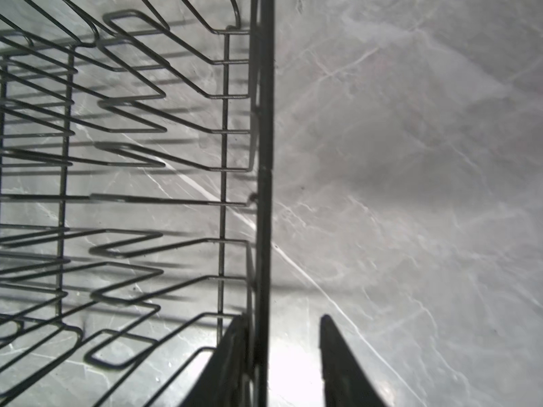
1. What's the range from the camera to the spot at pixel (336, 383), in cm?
6.5 cm.
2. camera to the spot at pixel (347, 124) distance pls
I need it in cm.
17.4 cm.
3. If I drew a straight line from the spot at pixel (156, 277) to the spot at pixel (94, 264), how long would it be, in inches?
2.6 in.
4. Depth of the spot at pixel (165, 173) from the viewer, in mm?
208 mm.
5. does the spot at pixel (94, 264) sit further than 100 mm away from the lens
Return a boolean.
True
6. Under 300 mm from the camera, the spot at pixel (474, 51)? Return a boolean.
True
